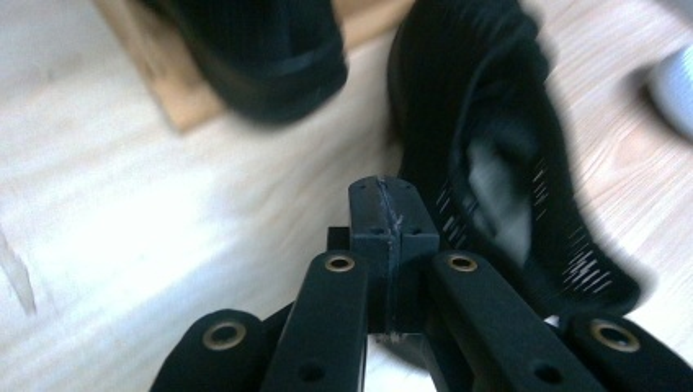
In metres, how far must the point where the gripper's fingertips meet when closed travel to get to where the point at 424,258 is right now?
0.033

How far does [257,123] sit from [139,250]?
0.104 m

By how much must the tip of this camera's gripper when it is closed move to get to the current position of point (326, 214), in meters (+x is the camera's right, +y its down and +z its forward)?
(-0.022, 0.009, 0.106)

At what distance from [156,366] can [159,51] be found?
0.639ft

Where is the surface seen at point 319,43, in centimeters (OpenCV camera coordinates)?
(-1.5, -8.3, 19.3)

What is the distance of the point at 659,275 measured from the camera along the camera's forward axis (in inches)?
9.04

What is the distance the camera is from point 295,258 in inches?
8.06

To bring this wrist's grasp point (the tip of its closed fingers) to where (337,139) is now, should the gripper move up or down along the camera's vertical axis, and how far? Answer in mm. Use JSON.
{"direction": "up", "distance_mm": 40}

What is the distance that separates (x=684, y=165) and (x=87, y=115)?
16.65 inches

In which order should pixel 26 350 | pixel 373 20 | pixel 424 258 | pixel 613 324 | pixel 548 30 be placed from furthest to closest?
pixel 548 30
pixel 373 20
pixel 26 350
pixel 424 258
pixel 613 324

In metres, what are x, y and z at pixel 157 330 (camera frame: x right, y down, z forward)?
(-0.098, 0.070, 0.182)

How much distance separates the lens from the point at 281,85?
7.62 inches

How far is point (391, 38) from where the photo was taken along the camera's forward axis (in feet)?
0.915

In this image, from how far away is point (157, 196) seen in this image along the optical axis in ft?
0.685

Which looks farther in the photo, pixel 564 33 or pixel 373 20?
pixel 564 33

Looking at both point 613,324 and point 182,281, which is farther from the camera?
point 182,281

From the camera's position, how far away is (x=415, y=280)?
0.275ft

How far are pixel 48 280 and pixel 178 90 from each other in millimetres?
129

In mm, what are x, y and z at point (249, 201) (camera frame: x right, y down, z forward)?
(-59, 3, 214)

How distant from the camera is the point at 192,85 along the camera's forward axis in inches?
9.12

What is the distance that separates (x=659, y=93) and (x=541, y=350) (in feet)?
1.041

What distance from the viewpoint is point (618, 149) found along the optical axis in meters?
0.265

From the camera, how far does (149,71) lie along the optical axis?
229 mm

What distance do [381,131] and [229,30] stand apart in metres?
0.113

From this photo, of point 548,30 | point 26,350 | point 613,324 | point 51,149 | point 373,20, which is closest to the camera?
point 613,324

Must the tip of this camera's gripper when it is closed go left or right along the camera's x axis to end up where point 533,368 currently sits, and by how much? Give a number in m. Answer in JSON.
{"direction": "right", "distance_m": 0.016}
